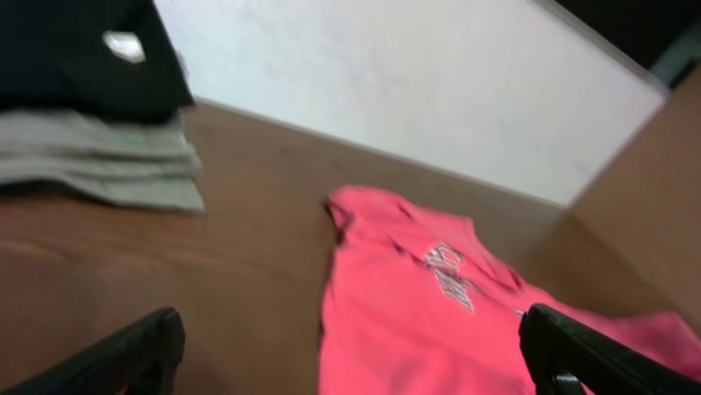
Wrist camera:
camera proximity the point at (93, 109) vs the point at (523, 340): point at (523, 340)
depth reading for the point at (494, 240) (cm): 61.8
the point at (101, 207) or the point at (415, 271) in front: point at (101, 207)
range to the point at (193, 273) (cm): 29.3
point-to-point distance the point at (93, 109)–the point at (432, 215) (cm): 43.5
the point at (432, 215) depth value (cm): 54.8
